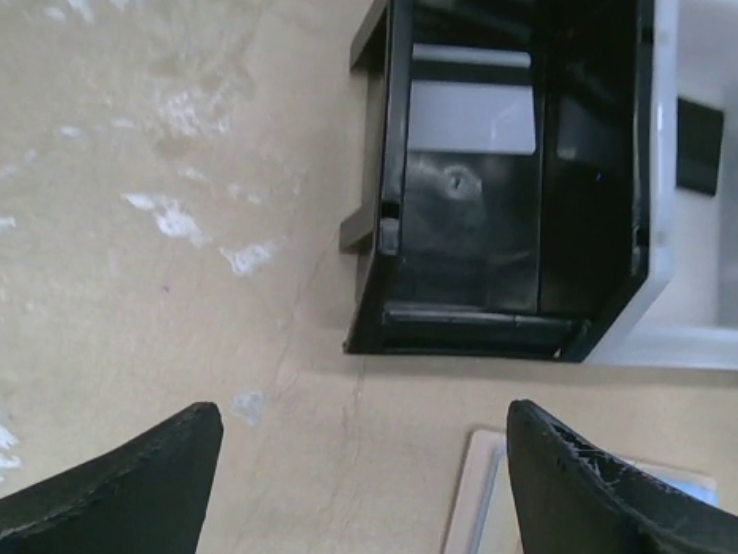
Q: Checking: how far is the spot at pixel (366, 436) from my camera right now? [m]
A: Around 0.301 metres.
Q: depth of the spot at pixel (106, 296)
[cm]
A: That's 27.9 centimetres.
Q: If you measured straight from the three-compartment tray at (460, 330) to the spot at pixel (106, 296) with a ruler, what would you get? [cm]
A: Straight line: 15.9 centimetres.
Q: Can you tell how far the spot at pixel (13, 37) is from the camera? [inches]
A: 11.0 inches.
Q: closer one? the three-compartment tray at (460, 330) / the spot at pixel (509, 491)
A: The three-compartment tray at (460, 330).
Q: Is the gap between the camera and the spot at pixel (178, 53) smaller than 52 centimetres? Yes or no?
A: Yes.
